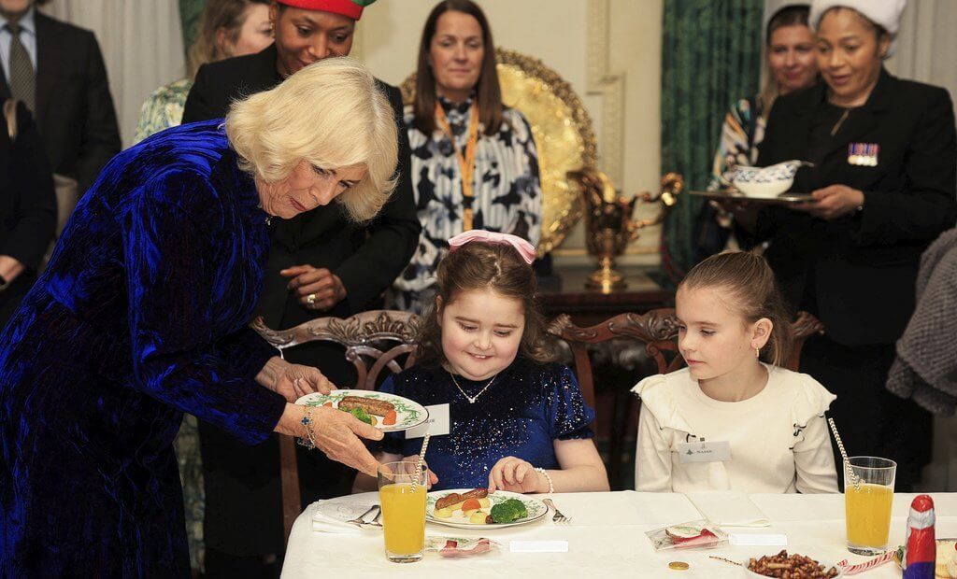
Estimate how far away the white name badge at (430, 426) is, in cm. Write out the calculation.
Endpoints: (405, 430), (450, 430)
Real span: about 10.2 cm
Span in the image = 450 - 405 = 45 px
Focal length: about 1060 px
Distance = focal length * real span / span in the image = 1060 * 10.2 / 45 = 240.3 cm
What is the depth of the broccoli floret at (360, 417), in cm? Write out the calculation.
Endpoints: (351, 408), (375, 424)
Real span: about 6.0 cm
Span in the image = sqrt((375 - 351)^2 + (424 - 408)^2) = 29 px
Distance = focal length * real span / span in the image = 1060 * 6.0 / 29 = 219.3 cm
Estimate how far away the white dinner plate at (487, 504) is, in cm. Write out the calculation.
Endpoints: (426, 507), (548, 511)
Real span: about 22.3 cm
Span in the image = sqrt((548 - 426)^2 + (511 - 507)^2) = 122 px
Distance = focal length * real span / span in the image = 1060 * 22.3 / 122 = 193.8 cm
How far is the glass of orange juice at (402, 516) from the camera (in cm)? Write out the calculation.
Endpoints: (402, 460), (402, 563)
Real span: about 16.8 cm
Span in the image = 563 - 460 = 103 px
Distance = focal length * real span / span in the image = 1060 * 16.8 / 103 = 172.9 cm
